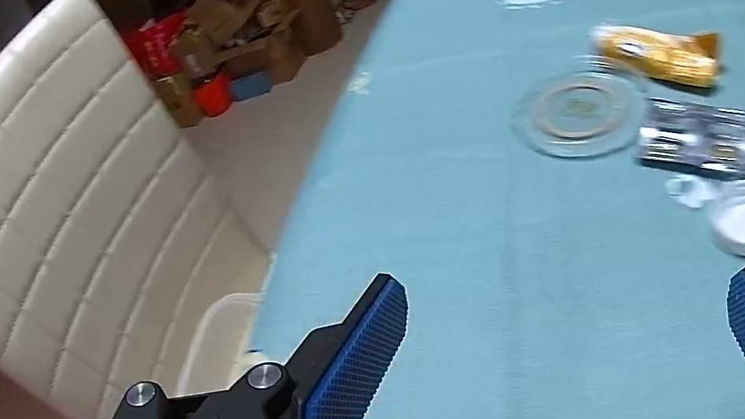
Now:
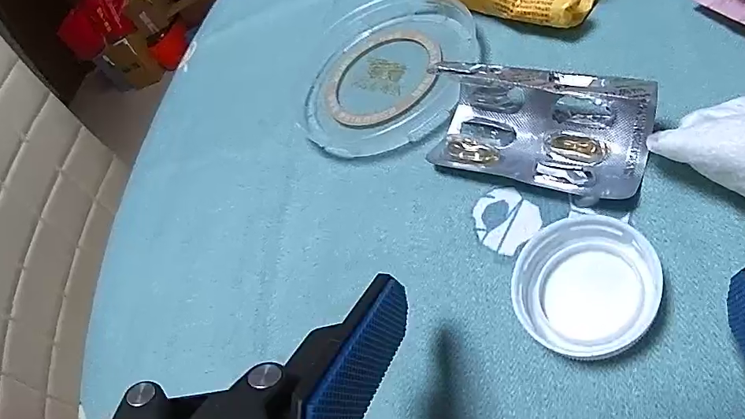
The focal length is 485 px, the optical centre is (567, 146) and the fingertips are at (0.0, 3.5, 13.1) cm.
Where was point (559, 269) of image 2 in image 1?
[733, 210]
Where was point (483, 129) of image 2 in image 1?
[664, 142]
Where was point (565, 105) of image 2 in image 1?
[714, 128]
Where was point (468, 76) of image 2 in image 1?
[651, 110]
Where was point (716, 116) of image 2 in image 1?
out of view
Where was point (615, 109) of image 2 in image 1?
out of view
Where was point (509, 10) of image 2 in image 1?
[666, 73]
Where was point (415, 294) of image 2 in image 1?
[641, 231]
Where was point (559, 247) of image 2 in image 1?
[731, 198]
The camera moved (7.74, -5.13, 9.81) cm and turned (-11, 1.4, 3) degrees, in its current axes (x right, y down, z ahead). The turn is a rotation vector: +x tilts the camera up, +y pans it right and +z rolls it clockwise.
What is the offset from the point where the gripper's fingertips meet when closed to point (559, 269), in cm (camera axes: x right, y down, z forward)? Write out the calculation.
In image 1: (733, 210)
Lens distortion: small
Without the rotation = (733, 210) rotated by (11, -1.4, -3) degrees = (720, 108)
Parallax in x = 720 - 559 = 161 px
Pixels from centre = 720 - 567 = 153 px
Depth = (focal length · move right - pixels from centre · move ahead) / parallax = (485 · 7.74 - 153 · 9.81) / 161 = (3753.9 - 1500.93) / 161 = 2252.97 / 161 = 14.0 cm
Right of the camera = (x - centre x) · depth / focal length = (559 - 567) · 14.0 / 485 = -0.2 cm
Down from the camera = (y - centre y) · depth / focal length = (269 - 146) · 14.0 / 485 = 3.6 cm
Offset = (right, down, depth) - fingertips = (-0.2, 3.6, 14.0) - (0.0, 3.5, 13.1) = (-0.2, 0.1, 0.9) cm
If I closed now, would that point be between the fingertips? maybe
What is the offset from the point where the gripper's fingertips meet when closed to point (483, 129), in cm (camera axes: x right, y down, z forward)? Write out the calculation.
In image 1: (664, 142)
Lens distortion: small
Without the rotation = (664, 142) rotated by (11, -1.4, -3) degrees = (651, 43)
Parallax in x = 651 - 483 = 168 px
Pixels from centre = 651 - 567 = 84 px
Depth = (focal length · move right - pixels from centre · move ahead) / parallax = (485 · 7.74 - 84 · 9.81) / 168 = (3753.9 - 824.04) / 168 = 2929.86 / 168 = 17.4 cm
Right of the camera = (x - centre x) · depth / focal length = (483 - 567) · 17.4 / 485 = -3.0 cm
Down from the camera = (y - centre y) · depth / focal length = (129 - 146) · 17.4 / 485 = -0.6 cm
Offset = (right, down, depth) - fingertips = (-3.0, -0.6, 17.4) - (0.0, 3.5, 13.1) = (-3.0, -4.1, 4.3) cm
If I closed now, would that point be between the fingertips? no
